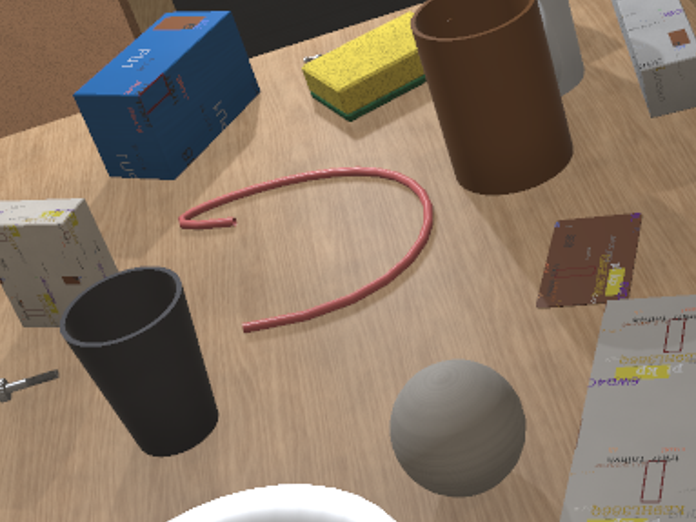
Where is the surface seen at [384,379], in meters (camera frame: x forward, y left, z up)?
(0.821, -0.020, -0.066)

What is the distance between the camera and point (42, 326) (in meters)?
0.971

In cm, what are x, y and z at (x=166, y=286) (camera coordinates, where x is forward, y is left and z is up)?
(81.6, 10.0, -1.4)

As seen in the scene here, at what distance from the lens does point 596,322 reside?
805mm

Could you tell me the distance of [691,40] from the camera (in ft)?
3.132

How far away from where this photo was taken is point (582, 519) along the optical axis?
673 millimetres

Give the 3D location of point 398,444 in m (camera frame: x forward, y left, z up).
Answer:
(0.703, -0.024, -0.088)

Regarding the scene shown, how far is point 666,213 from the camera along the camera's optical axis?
0.870 m

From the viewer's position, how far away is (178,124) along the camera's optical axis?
1085mm

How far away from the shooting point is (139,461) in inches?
32.57

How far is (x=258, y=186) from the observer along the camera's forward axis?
1.031 m

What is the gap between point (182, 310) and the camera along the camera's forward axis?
0.788 meters
